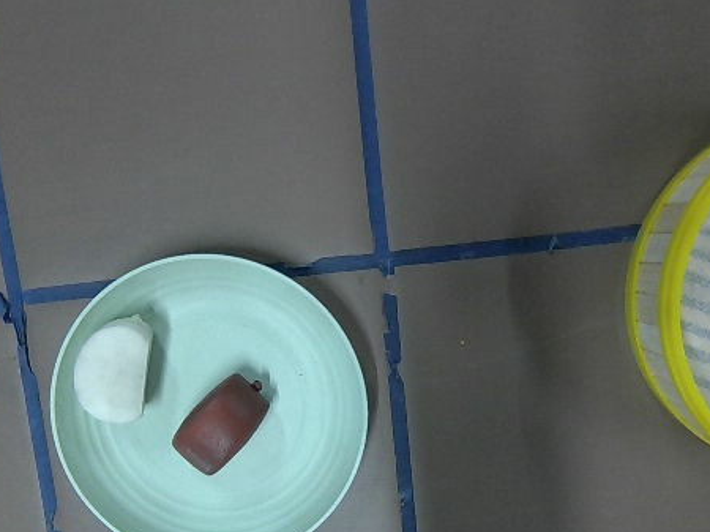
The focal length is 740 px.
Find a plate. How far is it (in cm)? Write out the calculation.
Pixel: (224, 314)
Opposite edges: (51, 409), (366, 409)
Size in the image = 366 - 51 = 315 px
Physical size ≈ 20.3 cm
Depth = focal length * physical size / size in the image = 740 * 20.3 / 315 = 47.7 cm
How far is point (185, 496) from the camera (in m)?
0.504
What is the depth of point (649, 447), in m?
0.491
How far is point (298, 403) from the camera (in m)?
0.489
